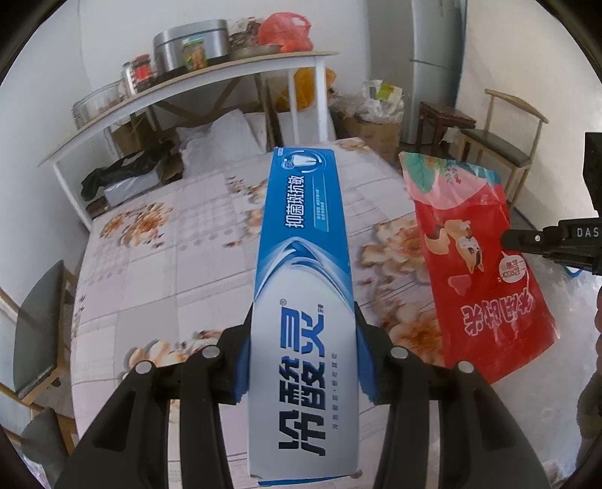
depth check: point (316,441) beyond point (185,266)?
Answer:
no
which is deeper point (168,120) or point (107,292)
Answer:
point (168,120)
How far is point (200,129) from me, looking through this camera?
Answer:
42.6 inches
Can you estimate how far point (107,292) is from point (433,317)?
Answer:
17.6 inches
